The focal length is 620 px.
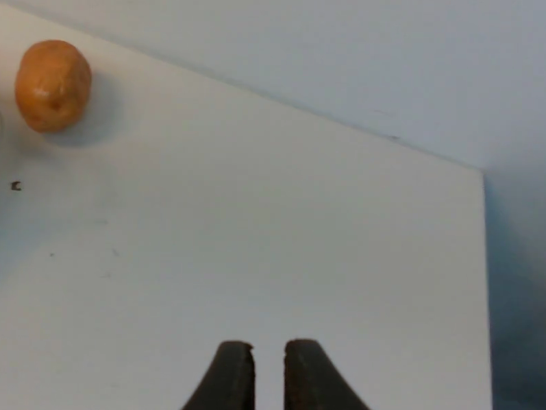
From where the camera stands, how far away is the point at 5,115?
55.3 centimetres

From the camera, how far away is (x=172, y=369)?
470 millimetres

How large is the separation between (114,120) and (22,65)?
9.5 cm

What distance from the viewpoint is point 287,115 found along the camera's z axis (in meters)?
0.663

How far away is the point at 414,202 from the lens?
651 millimetres

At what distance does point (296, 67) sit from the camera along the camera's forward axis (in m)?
0.638

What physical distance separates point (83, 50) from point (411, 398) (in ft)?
1.489

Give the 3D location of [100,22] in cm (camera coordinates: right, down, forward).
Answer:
(-17.6, -18.6, 63.7)

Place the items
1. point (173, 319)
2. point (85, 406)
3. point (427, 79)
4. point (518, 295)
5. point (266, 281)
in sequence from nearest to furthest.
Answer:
point (85, 406)
point (173, 319)
point (266, 281)
point (427, 79)
point (518, 295)

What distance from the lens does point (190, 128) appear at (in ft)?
2.006

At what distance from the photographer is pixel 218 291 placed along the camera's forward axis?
52.0 cm

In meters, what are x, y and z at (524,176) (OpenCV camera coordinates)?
(0.278, -0.031, 0.705)

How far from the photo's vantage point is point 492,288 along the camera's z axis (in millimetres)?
885

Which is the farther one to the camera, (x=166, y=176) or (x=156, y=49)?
(x=156, y=49)

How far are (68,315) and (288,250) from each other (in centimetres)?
20.1

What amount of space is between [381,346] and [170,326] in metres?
0.186

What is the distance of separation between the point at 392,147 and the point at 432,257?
5.35 inches

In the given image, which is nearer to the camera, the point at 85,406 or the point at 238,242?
the point at 85,406

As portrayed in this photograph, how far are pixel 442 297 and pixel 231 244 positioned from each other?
0.209 metres

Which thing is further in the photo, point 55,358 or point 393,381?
point 393,381

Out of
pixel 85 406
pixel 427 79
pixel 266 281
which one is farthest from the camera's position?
pixel 427 79

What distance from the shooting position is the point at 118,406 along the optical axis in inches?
17.37

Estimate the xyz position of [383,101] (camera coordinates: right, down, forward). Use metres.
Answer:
(0.115, -0.107, 0.654)
